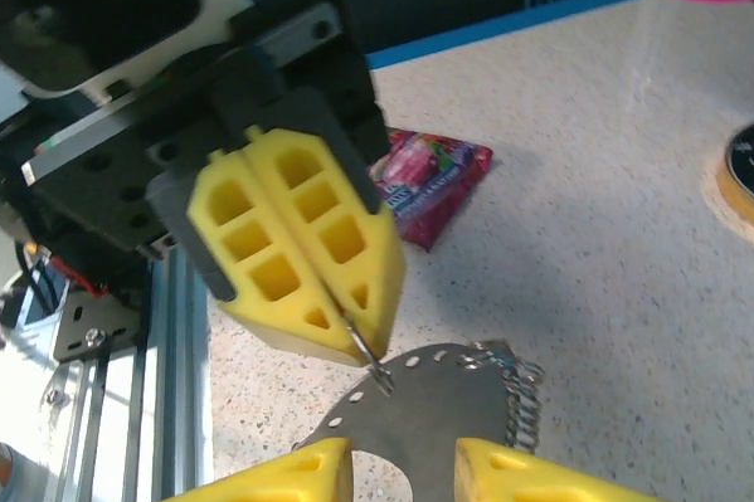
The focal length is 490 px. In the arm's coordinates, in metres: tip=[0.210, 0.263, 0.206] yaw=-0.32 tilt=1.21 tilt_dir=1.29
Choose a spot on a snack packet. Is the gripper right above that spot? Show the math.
Snack packet: at (428, 174)
Where the gripper would land: below the picture
Error right in the picture ≈ 0.008 m
Error up in the picture ≈ 0.317 m
Picture right, in the arm's axes = (cos(yaw), sin(yaw)) = (cos(-0.32), sin(-0.32)) = (0.949, -0.315)
Picture up, in the arm's axes = (-sin(yaw), cos(yaw)) = (0.315, 0.949)
Move = error right × picture right + error up × picture up = 0.008 × (0.949, -0.315) + 0.317 × (0.315, 0.949) = (0.107, 0.298) m
Target = tip + move = (0.210, 0.263) + (0.107, 0.298) = (0.317, 0.561) m
Distance to move = √(0.107² + 0.298²) = 0.317 m
Lined up (within 0.02 m)? 0.317 ≥ 0.02, so no
